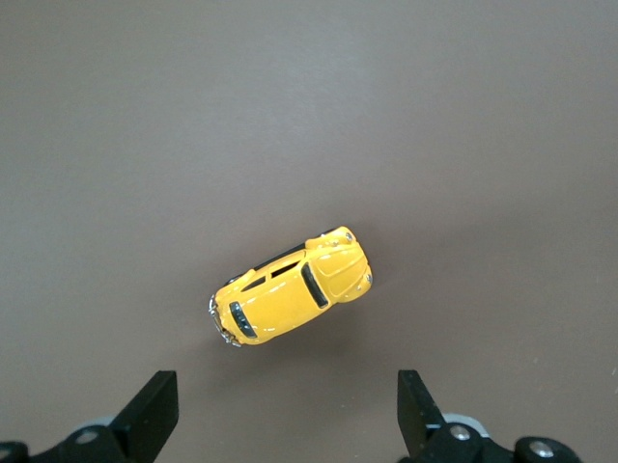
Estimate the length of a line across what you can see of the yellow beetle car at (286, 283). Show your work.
Real span ≈ 4.7 cm
Opposite edges: (274, 258), (305, 322)
Apparent span = sqrt((305 - 274)^2 + (322 - 258)^2) = 71 px
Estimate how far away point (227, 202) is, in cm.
24.9
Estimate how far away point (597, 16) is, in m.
0.238
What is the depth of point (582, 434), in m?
0.281
